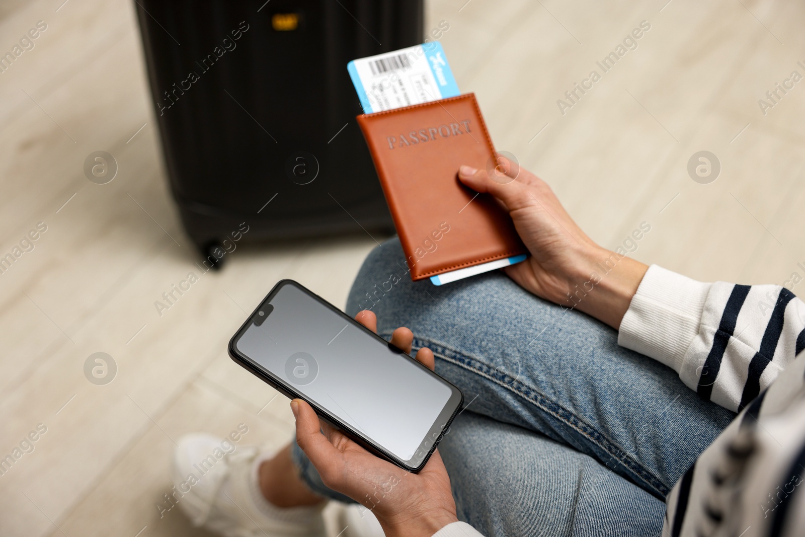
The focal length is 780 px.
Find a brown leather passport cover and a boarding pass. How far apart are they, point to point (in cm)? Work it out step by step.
Brown leather passport cover: pixel (438, 186), depth ≈ 54.7 cm
Boarding pass: pixel (412, 89), depth ≈ 57.9 cm
Gap across the image ≈ 7.8 cm
Depth gap = 57.9 - 54.7 = 3.2 cm
Straight-line distance = √(gap across the image² + depth gap²) = √(7.8² + 3.2²) = 8.4 cm
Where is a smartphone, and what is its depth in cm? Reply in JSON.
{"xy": [346, 374], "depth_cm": 50.1}
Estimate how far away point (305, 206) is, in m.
0.705
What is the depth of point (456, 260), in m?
0.531
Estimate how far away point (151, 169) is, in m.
0.798
